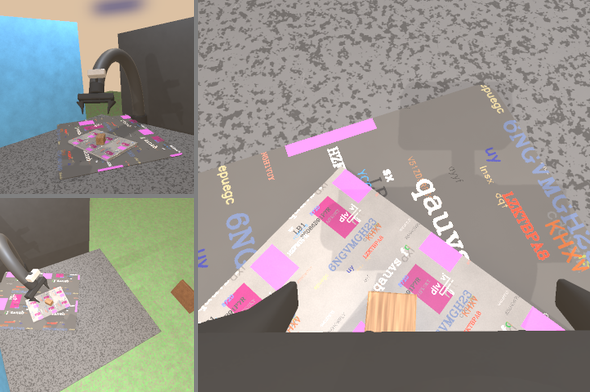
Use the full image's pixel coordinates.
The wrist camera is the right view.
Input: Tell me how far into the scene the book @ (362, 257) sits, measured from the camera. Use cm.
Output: 26.8
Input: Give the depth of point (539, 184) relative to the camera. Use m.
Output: 0.306
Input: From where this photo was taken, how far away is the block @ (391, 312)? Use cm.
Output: 22.1
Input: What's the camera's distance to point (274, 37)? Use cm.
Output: 37.6
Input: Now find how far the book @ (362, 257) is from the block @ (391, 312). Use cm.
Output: 5.7
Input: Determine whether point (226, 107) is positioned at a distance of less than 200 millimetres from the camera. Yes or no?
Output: no
